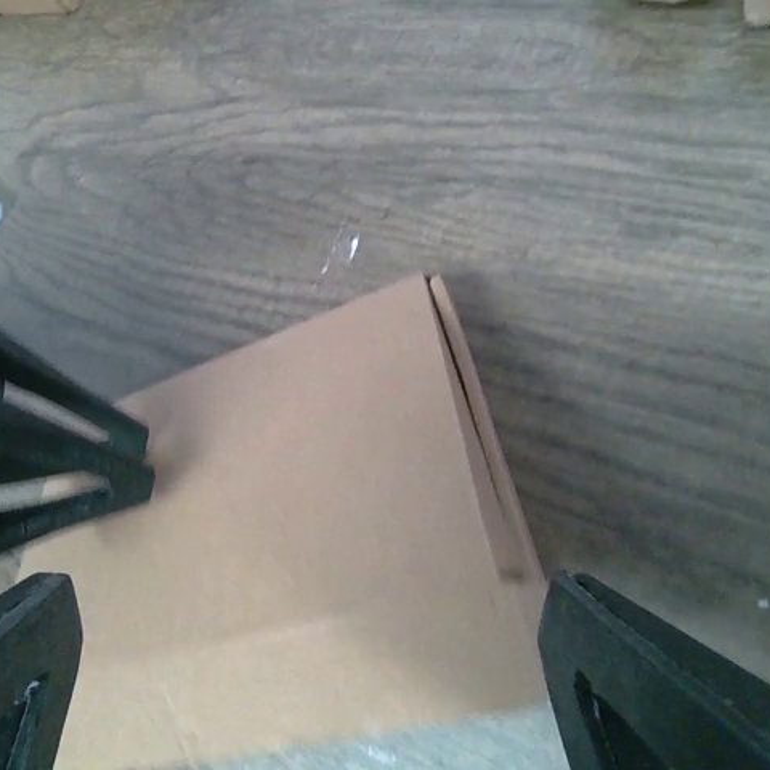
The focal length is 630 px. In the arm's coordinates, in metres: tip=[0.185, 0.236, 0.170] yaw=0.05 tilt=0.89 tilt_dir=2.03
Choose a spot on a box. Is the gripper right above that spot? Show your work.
Box: pixel (326, 573)
Where the gripper would land: (497, 615)
Gap right in the image ≈ -0.039 m
Gap up in the image ≈ 0.012 m
Image right, in the arm's axes = (cos(yaw), sin(yaw)) = (cos(0.05), sin(0.05)) = (0.999, 0.050)
Image up, in the arm's axes = (-sin(yaw), cos(yaw)) = (-0.050, 0.999)
Move = gap right × image right + gap up × image up = -0.039 × (0.999, 0.050) + 0.012 × (-0.050, 0.999) = (-0.040, 0.010) m
Goal = tip + move = (0.185, 0.236) + (-0.040, 0.010) = (0.145, 0.246) m
Distance to move = √((-0.040)² + 0.010²) = 0.041 m
Lined up (within 0.02 m)? 0.041 ≥ 0.02, so no
